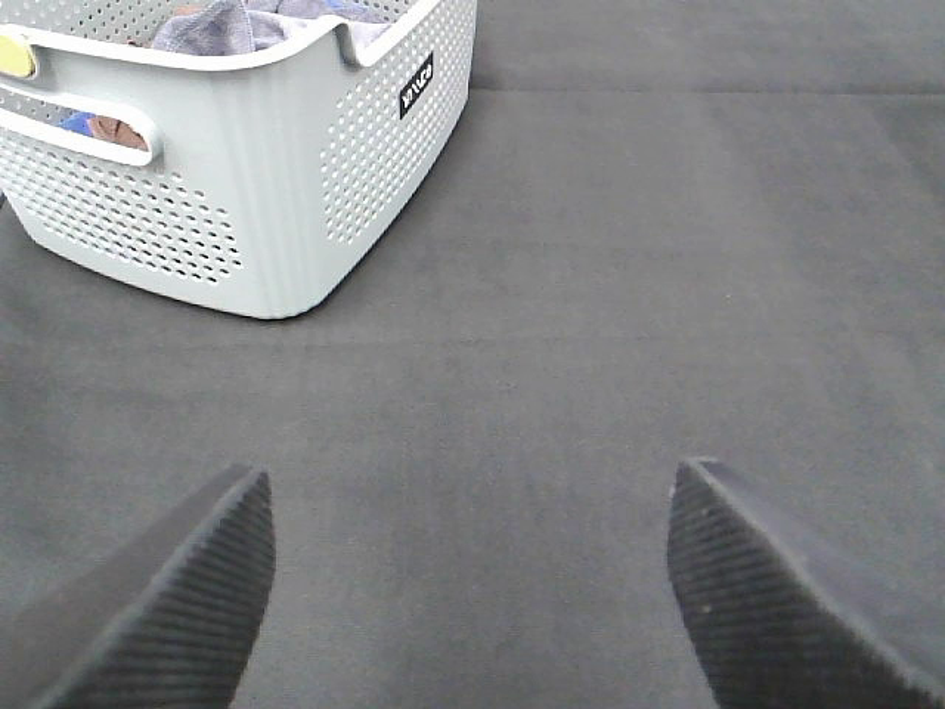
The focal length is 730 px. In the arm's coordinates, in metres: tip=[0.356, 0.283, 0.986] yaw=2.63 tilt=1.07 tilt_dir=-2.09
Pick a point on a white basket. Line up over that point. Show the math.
White basket: at (284, 158)
Going straight down, the gripper lands: below the picture
Offset right in the picture ≈ -0.092 m
Offset up in the picture ≈ 0.264 m
Picture right, in the arm's axes = (cos(yaw), sin(yaw)) = (cos(2.63), sin(2.63)) = (-0.872, 0.490)
Picture up, in the arm's axes = (-sin(yaw), cos(yaw)) = (-0.490, -0.872)
Move = offset right × picture right + offset up × picture up = -0.092 × (-0.872, 0.490) + 0.264 × (-0.490, -0.872) = (-0.049, -0.275) m
Target = tip + move = (0.356, 0.283) + (-0.049, -0.275) = (0.307, 0.008) m
Distance to move = √((-0.049)² + (-0.275)²) = 0.279 m
Lined up before the move (within 0.02 m)? 0.279 ≥ 0.02, so no
